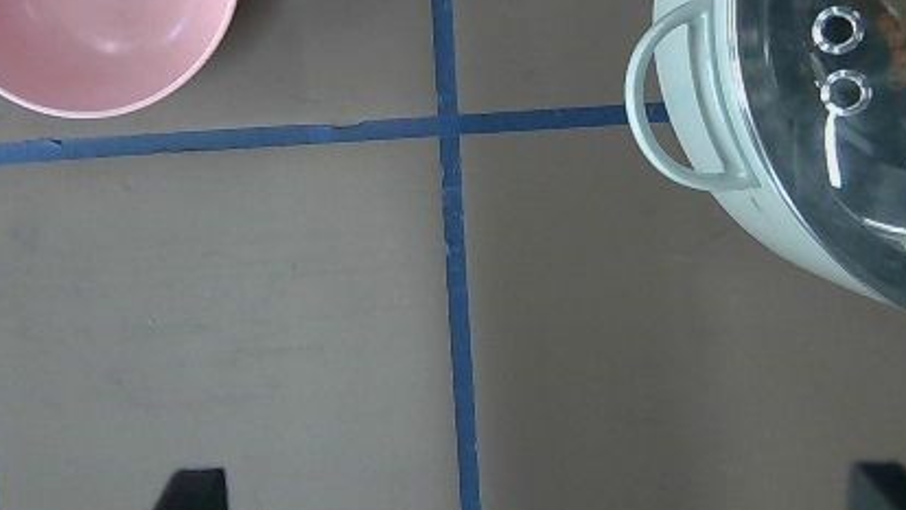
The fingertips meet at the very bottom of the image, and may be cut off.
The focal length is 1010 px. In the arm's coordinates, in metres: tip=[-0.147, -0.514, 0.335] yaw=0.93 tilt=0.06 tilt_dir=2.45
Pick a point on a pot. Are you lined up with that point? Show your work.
Pot: at (891, 44)
Where the gripper would land: (476, 212)
Offset right in the image: about 0.174 m
Offset up in the image: about 0.078 m
Image right, in the arm's axes = (cos(yaw), sin(yaw)) = (cos(0.93), sin(0.93)) = (0.598, 0.802)
Image up, in the arm's axes = (-sin(yaw), cos(yaw)) = (-0.802, 0.598)
Move = offset right * image right + offset up * image up = 0.174 * (0.598, 0.802) + 0.078 * (-0.802, 0.598) = (0.041, 0.186) m
New position = tip + move = (-0.147, -0.514) + (0.041, 0.186) = (-0.106, -0.328) m
Distance to move = sqrt(0.041^2 + 0.186^2) = 0.190 m
Lined up (within 0.02 m)? 0.190 >= 0.02, so no
